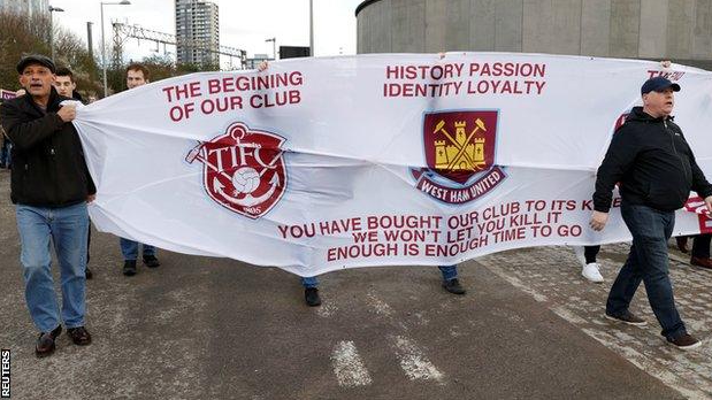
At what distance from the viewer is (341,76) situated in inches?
193

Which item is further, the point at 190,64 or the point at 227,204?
the point at 190,64

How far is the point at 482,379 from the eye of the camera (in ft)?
12.4

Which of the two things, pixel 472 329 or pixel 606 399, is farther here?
pixel 472 329

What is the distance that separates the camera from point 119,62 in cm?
5482

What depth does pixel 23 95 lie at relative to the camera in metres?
4.07

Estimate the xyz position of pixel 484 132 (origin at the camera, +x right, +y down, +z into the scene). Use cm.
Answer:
(113, -59, 515)

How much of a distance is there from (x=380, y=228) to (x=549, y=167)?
1648 mm

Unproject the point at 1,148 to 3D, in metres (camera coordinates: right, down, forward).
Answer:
(-9.86, -1.42, 16.29)

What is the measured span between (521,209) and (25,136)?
3.93 meters

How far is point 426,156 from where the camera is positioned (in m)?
5.04

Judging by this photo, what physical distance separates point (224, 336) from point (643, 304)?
3685 millimetres

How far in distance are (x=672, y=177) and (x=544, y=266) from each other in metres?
2.49

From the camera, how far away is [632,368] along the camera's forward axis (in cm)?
396

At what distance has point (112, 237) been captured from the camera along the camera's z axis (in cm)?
797

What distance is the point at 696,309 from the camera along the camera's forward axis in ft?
16.8

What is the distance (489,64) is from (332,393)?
122 inches

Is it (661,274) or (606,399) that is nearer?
(606,399)

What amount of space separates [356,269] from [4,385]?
3.53 metres

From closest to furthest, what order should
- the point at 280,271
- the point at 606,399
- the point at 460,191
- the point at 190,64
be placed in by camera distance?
the point at 606,399
the point at 460,191
the point at 280,271
the point at 190,64

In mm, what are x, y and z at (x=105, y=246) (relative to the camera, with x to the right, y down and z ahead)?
(-3209, 596, 7492)

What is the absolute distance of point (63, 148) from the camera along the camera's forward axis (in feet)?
13.5

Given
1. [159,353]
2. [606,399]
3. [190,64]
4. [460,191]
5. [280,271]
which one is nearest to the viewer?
[606,399]
